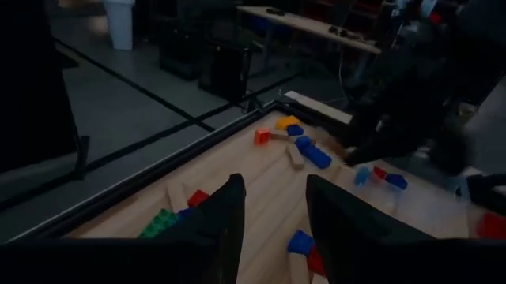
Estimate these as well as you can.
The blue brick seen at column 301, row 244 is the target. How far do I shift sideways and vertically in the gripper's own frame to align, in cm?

right by 6.0, down by 22.1

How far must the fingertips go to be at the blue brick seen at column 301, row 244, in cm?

31.6

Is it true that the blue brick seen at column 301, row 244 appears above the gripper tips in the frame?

no

